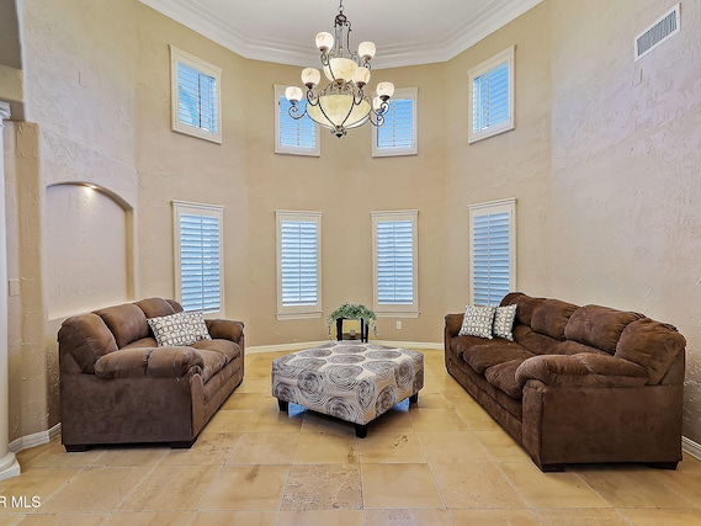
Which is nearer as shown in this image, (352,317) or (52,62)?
(52,62)

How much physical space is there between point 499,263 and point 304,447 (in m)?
3.65

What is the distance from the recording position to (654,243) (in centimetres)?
313

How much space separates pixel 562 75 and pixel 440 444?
435 centimetres

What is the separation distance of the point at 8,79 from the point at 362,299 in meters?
4.80

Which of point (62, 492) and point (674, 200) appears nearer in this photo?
point (62, 492)

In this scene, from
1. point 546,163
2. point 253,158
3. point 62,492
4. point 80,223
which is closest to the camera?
point 62,492

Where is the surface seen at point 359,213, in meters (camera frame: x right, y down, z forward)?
(0.15, -0.82, 6.08)

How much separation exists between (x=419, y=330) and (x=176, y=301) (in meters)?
3.69

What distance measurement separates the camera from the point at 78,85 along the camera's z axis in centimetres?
352

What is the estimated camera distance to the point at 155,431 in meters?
2.89

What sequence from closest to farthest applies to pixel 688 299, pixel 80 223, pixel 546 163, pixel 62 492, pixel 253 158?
pixel 62 492, pixel 688 299, pixel 80 223, pixel 546 163, pixel 253 158

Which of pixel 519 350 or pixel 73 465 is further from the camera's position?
pixel 519 350

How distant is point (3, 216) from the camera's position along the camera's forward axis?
8.50 ft

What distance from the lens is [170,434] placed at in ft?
9.51

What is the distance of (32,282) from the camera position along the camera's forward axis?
2.98 metres

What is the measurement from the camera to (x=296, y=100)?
141 inches

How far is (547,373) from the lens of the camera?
2.57 meters

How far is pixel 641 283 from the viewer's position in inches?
129

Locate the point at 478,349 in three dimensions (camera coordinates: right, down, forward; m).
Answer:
(1.36, 0.92, 3.87)

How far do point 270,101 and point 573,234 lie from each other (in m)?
4.72

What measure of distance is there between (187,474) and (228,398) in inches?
54.6

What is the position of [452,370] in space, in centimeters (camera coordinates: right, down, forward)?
(127, 134, 453)
